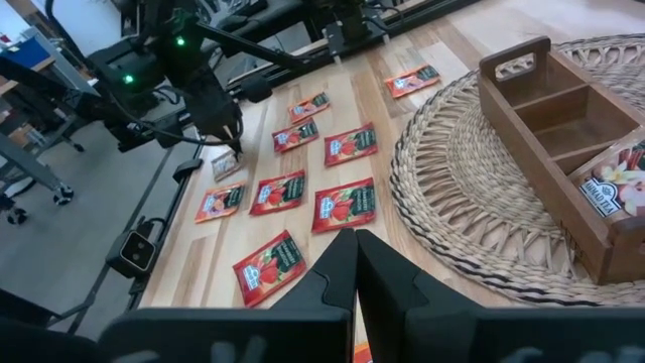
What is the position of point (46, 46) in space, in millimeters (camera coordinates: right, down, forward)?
(-2959, -1467, 3479)

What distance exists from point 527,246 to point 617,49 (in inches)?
11.94

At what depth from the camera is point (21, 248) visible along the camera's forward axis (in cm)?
268.2

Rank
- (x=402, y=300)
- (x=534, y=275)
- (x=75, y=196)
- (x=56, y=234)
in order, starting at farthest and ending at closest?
(x=75, y=196), (x=56, y=234), (x=534, y=275), (x=402, y=300)

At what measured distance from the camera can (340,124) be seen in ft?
1.69

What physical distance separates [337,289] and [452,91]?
45.1cm

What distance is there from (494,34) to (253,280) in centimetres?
52.1

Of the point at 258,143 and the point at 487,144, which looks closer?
the point at 487,144

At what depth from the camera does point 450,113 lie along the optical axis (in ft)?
1.39

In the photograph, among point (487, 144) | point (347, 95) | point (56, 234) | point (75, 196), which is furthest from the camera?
point (75, 196)

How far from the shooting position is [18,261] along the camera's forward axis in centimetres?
254.3

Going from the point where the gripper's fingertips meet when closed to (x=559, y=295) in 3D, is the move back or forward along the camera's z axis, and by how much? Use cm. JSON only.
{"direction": "forward", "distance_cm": 12.2}

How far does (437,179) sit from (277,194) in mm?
208

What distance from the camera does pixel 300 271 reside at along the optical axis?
0.34m

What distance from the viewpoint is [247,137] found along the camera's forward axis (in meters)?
0.61

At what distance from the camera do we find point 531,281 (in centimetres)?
24.6

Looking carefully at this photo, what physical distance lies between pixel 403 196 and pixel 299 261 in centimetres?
13.2

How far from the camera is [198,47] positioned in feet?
1.45

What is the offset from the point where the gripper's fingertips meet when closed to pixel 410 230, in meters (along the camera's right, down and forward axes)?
(0.076, 0.027, 0.213)

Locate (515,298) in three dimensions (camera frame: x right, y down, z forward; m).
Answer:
(0.144, 0.086, 0.243)

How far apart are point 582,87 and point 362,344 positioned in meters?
0.30

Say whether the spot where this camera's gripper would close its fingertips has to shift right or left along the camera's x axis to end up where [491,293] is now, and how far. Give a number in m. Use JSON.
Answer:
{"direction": "right", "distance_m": 0.121}

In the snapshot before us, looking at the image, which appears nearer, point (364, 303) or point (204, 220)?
point (364, 303)

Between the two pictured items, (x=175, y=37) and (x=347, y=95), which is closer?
(x=175, y=37)

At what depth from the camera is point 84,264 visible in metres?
2.14

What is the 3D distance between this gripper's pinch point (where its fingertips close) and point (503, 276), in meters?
0.20

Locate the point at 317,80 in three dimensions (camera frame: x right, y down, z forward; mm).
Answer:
(-10, -211, 666)
